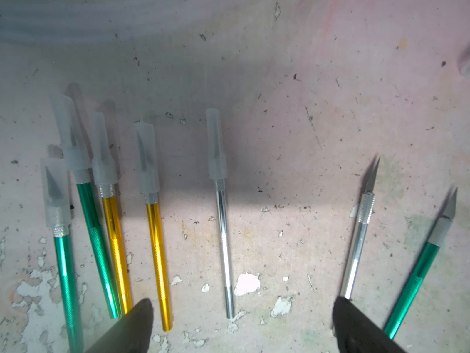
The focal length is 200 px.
How much higher or lower than the tool line is the translucent protective cap near <216, 153>, as seen by the wrist camera? -> 0.048 m up
the depth at the translucent protective cap near <216, 153>? -> 0.131 m
I'm aiming for the translucent protective cap near <216, 153>: left or right from here? -> left
